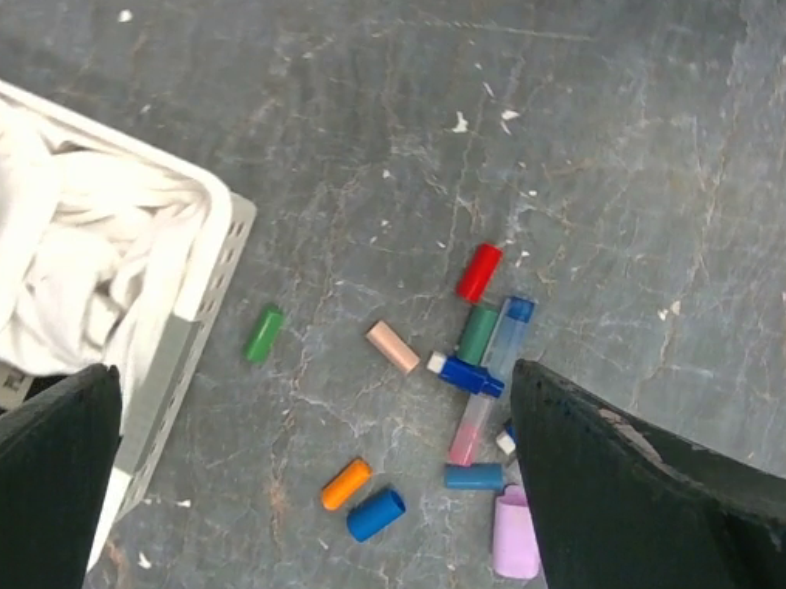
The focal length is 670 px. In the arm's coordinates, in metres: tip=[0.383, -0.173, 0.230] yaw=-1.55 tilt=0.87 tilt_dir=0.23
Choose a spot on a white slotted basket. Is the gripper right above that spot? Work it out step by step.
White slotted basket: pixel (197, 313)
Spot straight below the gripper: (414, 311)
Error right in the image: about -0.089 m
Error up in the image: about 0.004 m
Image right, in the arm's axes = (cos(yaw), sin(yaw)) = (cos(-1.55), sin(-1.55)) = (0.021, -1.000)
Image up, in the arm's axes = (-sin(yaw), cos(yaw)) = (1.000, 0.021)
Move = error right * image right + error up * image up = -0.089 * (0.021, -1.000) + 0.004 * (1.000, 0.021) = (0.002, 0.089) m
New position = tip + move = (0.383, -0.173) + (0.002, 0.089) = (0.385, -0.084) m
Distance to move = sqrt(0.002^2 + 0.089^2) = 0.089 m
Lined up (within 0.02 m)? 0.089 >= 0.02, so no
